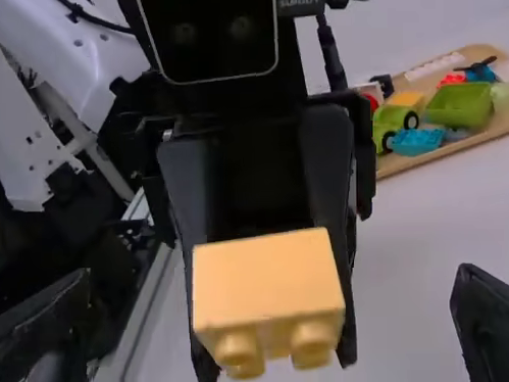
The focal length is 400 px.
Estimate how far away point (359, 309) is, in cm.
36.5
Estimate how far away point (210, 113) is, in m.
0.166
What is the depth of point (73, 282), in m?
0.085
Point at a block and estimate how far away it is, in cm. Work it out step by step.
Location: (268, 300)
Opposite edges: (193, 315), (341, 294)
Size in pixels = sqrt((341 - 193)**2 + (315 - 294)**2) = 149 px
Physical size ~ 3.2 cm
Distance = focal length * physical size / size in pixels = 400 * 3.2 / 149 = 8.6 cm
